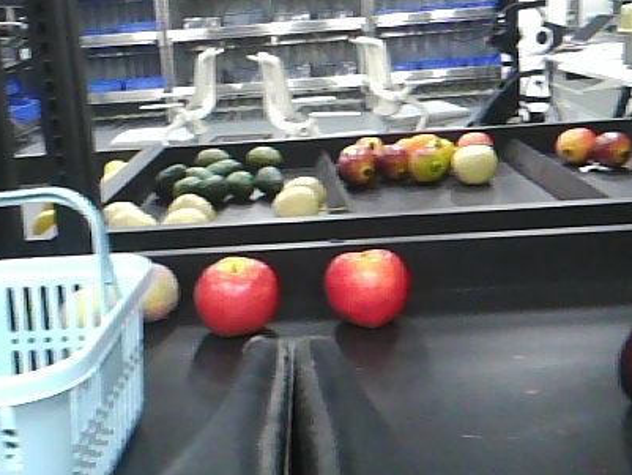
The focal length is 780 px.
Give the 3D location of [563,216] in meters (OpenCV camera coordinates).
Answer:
(0.352, -0.030, 1.129)

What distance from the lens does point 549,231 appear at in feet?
3.388

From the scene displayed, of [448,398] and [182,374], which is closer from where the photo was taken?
[448,398]

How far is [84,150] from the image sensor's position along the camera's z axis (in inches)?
41.69

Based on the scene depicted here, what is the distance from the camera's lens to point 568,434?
2.254 feet

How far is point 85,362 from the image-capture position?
1.755 ft

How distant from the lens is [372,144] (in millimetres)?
1718

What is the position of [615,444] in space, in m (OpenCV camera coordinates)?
(0.248, 0.171, 0.670)

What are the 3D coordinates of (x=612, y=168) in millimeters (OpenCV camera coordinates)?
(604, -143, 1619)

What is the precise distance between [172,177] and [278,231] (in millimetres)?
521

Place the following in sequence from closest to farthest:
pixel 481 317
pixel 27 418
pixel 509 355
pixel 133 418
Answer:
pixel 27 418 → pixel 133 418 → pixel 509 355 → pixel 481 317

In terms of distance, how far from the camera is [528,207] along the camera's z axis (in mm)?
1131

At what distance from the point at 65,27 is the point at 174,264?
341mm

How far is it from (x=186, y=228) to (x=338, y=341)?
348 mm

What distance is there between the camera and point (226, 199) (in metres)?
1.557

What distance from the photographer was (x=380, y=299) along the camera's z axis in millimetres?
902

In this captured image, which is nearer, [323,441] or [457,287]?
[323,441]

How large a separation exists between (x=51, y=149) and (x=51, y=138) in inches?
0.58

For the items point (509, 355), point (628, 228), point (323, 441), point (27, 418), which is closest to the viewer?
point (323, 441)

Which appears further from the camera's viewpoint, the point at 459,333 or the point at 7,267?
the point at 459,333

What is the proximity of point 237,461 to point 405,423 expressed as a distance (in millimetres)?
656

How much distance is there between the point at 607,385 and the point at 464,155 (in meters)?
0.857

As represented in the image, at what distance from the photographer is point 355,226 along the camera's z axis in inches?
44.48
